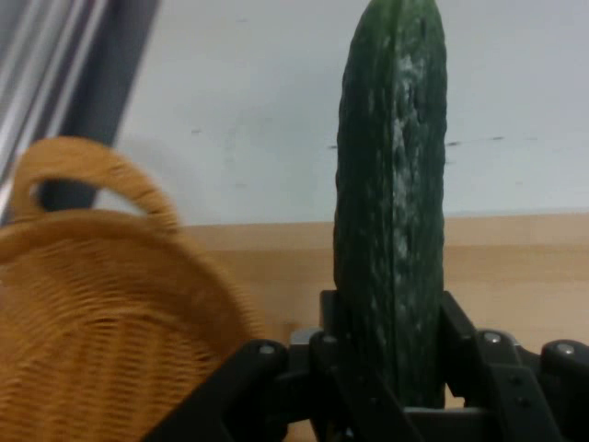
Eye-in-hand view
Q: What depth would a depth sensor at the camera report for the cucumber seen at (390, 203)?
A: 0.151 m
Q: what is distance of the board seen at (516, 267) to the camera
A: 0.334 m
Q: For the log: distance between the basket seen at (101, 313) and the cucumber seen at (390, 203)?
A: 0.281 m
Q: Does the basket seen at (101, 313) sit beyond the 0.2 m mark from the camera? Answer yes or no.
A: yes
